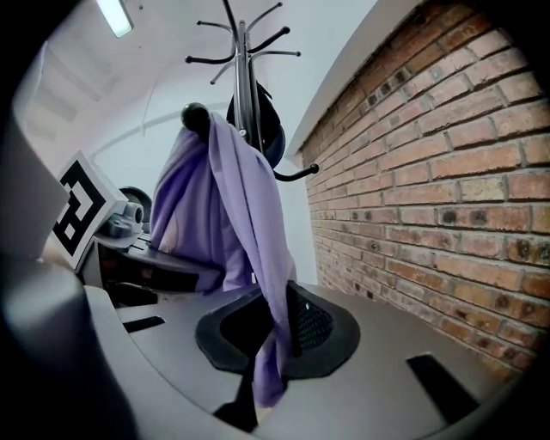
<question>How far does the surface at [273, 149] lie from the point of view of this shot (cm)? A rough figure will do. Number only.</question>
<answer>23</answer>
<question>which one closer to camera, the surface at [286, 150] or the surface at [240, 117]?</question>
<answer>surface at [240, 117]</answer>
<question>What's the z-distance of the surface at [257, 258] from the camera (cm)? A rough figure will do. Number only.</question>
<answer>9</answer>
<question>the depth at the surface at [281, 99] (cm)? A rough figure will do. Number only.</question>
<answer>75</answer>
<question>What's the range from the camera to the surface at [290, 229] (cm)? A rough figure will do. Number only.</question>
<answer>101</answer>
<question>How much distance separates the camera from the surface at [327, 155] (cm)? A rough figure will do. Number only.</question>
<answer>65</answer>
